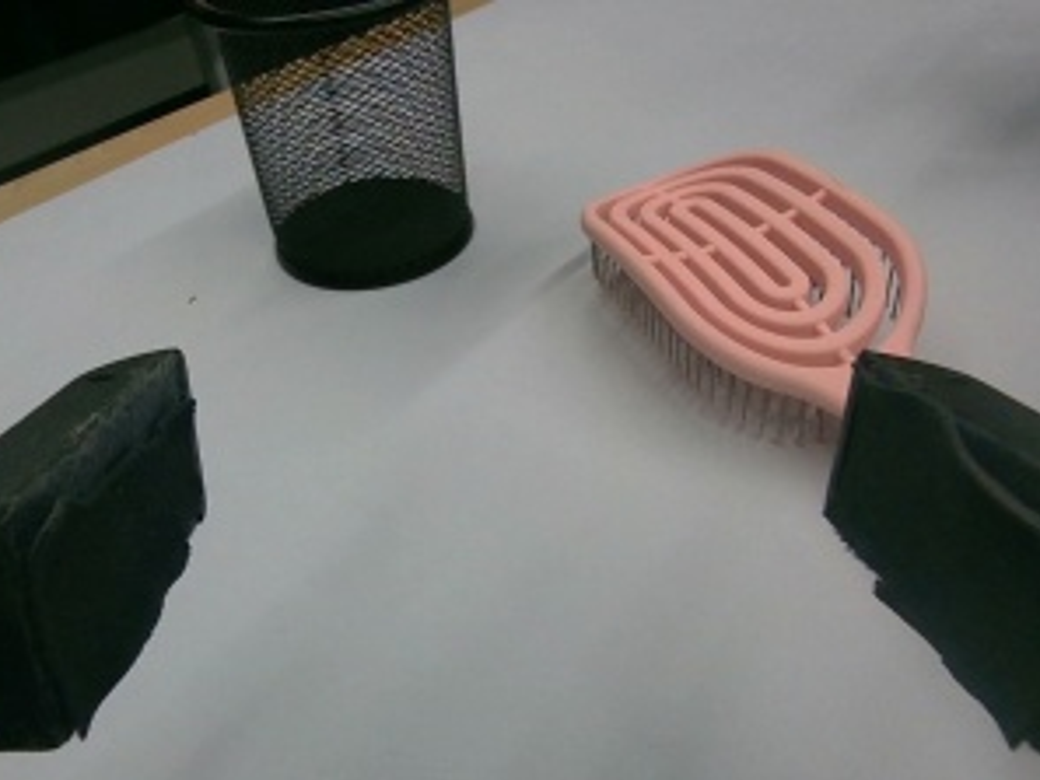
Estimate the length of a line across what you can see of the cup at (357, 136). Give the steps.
Actual size ~ 7.5 cm
Edge pixels: (251, 148), (460, 126)
Apparent size = sqrt((460 - 251)**2 + (148 - 126)**2) = 210 px
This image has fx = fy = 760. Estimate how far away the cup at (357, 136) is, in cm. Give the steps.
Distance = focal length * actual size / apparent size = 760 * 7.5 / 210 = 27.1 cm
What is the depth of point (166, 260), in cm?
32.4
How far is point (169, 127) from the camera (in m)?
0.488
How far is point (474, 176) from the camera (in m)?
0.356
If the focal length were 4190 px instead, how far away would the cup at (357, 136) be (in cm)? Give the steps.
Distance = focal length * actual size / apparent size = 4190 * 7.5 / 210 = 149.6 cm
